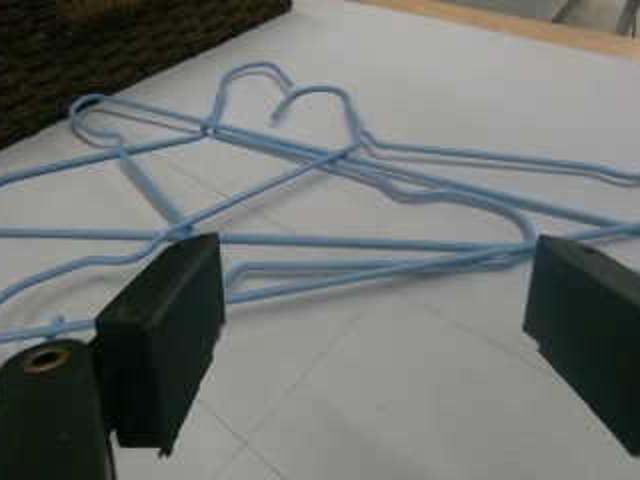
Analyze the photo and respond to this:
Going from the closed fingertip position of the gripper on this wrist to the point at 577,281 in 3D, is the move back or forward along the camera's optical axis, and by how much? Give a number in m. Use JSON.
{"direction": "back", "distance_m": 0.031}

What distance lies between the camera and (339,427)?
0.16 m

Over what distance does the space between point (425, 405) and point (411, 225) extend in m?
0.10

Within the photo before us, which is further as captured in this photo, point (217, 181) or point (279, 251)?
point (217, 181)

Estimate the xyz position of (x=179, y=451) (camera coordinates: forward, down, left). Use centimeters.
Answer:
(16.2, 7.8, 5.2)

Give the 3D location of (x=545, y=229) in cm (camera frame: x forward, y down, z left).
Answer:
(22.1, -0.6, -11.7)

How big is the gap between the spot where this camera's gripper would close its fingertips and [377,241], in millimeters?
113

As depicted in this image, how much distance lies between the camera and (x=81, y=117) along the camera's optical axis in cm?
33.6

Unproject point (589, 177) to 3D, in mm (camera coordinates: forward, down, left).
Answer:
(247, -37, -157)

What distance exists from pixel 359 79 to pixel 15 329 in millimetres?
281

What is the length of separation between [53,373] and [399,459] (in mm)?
127

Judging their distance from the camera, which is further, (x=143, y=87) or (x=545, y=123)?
(x=143, y=87)

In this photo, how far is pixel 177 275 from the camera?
0.08 m

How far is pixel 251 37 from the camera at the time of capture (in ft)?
1.37

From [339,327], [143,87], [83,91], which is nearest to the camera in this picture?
[339,327]

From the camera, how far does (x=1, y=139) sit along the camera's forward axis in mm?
307

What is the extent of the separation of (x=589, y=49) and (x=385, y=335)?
0.38 meters

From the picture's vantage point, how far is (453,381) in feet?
0.56

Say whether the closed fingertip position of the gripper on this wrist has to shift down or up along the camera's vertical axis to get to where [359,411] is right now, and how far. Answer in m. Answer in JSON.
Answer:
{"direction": "down", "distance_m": 0.059}

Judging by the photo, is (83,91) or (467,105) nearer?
(467,105)

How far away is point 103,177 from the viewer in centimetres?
28.3

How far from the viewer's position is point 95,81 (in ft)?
1.12

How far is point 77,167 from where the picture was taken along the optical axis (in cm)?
29.2

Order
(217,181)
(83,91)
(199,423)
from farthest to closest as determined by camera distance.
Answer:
(83,91) > (217,181) > (199,423)

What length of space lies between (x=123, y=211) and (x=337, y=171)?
0.422 ft

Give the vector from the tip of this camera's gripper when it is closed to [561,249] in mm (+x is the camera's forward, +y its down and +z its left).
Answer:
(-25, -5, -37)

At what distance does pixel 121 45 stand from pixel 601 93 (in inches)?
14.40
